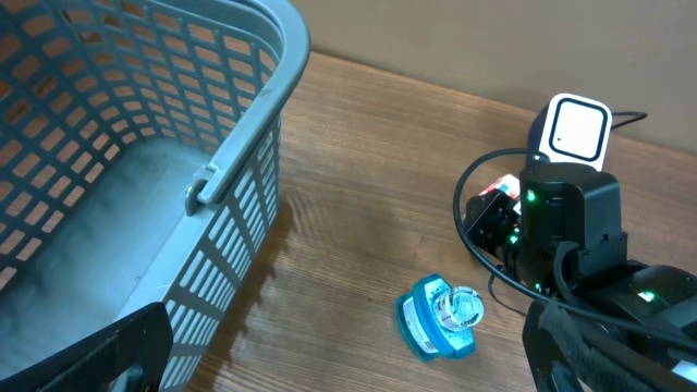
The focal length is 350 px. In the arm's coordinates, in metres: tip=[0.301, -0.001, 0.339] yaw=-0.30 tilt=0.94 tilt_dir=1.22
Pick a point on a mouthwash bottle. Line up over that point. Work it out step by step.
Mouthwash bottle: at (439, 309)
Going straight down, the gripper lands at: (326, 365)
Gap right in the image ≈ 0.091 m
Gap up in the image ≈ 0.040 m
Image right, in the arm's axes = (cos(yaw), sin(yaw)) = (cos(-0.30), sin(-0.30)) = (0.955, -0.296)
Image up, in the arm's axes = (-sin(yaw), cos(yaw)) = (0.296, 0.955)
Move = gap right × image right + gap up × image up = 0.091 × (0.955, -0.296) + 0.040 × (0.296, 0.955) = (0.099, 0.011) m
Target = tip + move = (0.301, -0.001) + (0.099, 0.011) = (0.400, 0.010) m
Length of the move = √(0.099² + 0.011²) = 0.100 m
Lined up before the move (within 0.02 m)? 0.100 ≥ 0.02, so no
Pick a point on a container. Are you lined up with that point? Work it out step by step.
Container: at (158, 90)
Going straight down, the gripper lands at: (326, 365)
Gap right in the image ≈ -0.205 m
Gap up in the image ≈ 0.277 m
Image right, in the arm's axes = (cos(yaw), sin(yaw)) = (cos(-0.30), sin(-0.30)) = (0.955, -0.296)
Image up, in the arm's axes = (-sin(yaw), cos(yaw)) = (0.296, 0.955)
Move = gap right × image right + gap up × image up = -0.205 × (0.955, -0.296) + 0.277 × (0.296, 0.955) = (-0.114, 0.325) m
Target = tip + move = (0.301, -0.001) + (-0.114, 0.325) = (0.187, 0.324) m
Length of the move = √((-0.114)² + 0.325²) = 0.344 m
Lined up (within 0.02 m)? 0.344 ≥ 0.02, so no
